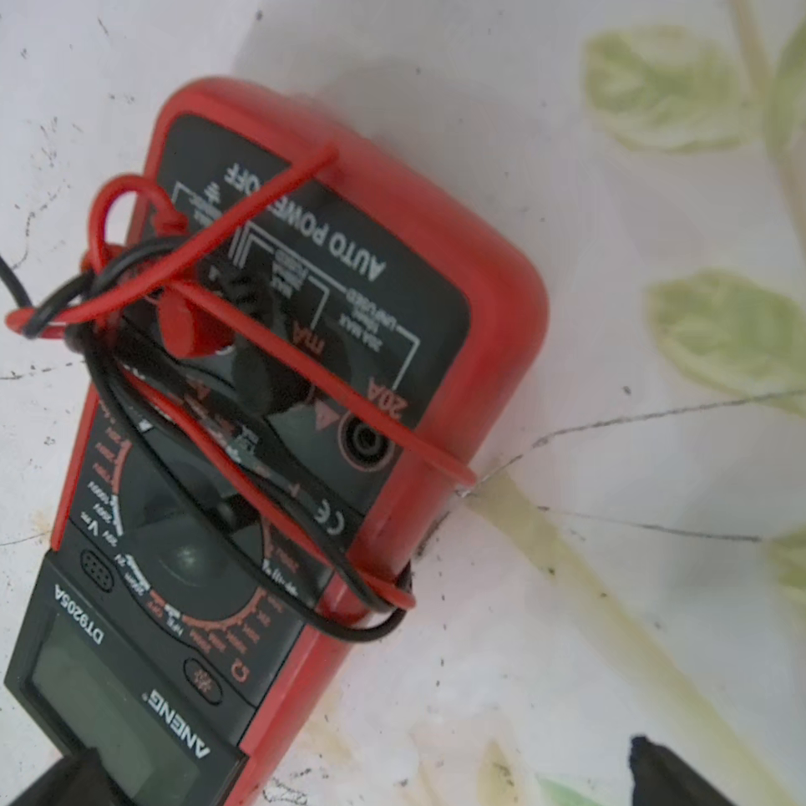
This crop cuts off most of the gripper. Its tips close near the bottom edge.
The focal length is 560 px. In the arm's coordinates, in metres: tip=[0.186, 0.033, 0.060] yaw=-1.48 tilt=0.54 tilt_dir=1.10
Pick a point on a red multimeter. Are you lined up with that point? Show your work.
Red multimeter: at (172, 666)
Where the gripper would land: (457, 638)
Offset right in the picture ≈ -0.064 m
Offset up in the picture ≈ -0.007 m
Picture right, in the arm's axes = (cos(yaw), sin(yaw)) = (cos(-1.48), sin(-1.48)) = (0.091, -0.996)
Picture up, in the arm's axes = (-sin(yaw), cos(yaw)) = (0.996, 0.091)
Move = offset right × picture right + offset up × picture up = -0.064 × (0.091, -0.996) + (-0.007) × (0.996, 0.091) = (-0.013, 0.063) m
New position = tip + move = (0.186, 0.033) + (-0.013, 0.063) = (0.173, 0.096) m
Distance to move = √((-0.013)² + 0.063²) = 0.064 m
Lined up (within 0.02 m)? 0.064 ≥ 0.02, so no
